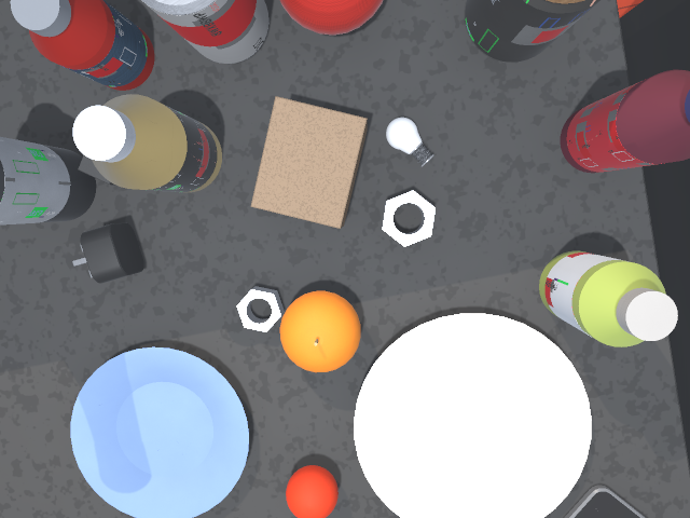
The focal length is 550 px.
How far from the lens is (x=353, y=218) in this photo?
17.70 inches

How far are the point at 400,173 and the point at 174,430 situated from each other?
287 mm

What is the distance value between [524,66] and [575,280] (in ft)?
0.57

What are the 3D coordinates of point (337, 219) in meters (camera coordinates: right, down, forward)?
(-0.005, -0.028, 0.390)

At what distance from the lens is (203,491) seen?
0.47 metres

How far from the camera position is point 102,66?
0.38 metres

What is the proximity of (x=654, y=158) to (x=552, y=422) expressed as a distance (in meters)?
0.23

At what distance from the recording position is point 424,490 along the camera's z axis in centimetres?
46.0

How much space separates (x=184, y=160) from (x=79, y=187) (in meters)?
0.12

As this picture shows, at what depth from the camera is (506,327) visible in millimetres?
438

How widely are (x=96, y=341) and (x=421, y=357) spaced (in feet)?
0.90

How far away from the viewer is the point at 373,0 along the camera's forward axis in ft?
1.25

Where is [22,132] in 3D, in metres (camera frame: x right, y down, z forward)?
(-0.266, -0.104, 0.454)

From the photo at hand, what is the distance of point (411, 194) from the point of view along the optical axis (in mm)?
426

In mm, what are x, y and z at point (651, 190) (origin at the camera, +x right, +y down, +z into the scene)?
(584, -130, 1052)

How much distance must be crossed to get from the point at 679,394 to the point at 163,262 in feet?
3.52

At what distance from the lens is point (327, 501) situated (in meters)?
0.43

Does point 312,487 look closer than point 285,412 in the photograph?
Yes

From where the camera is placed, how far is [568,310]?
385mm
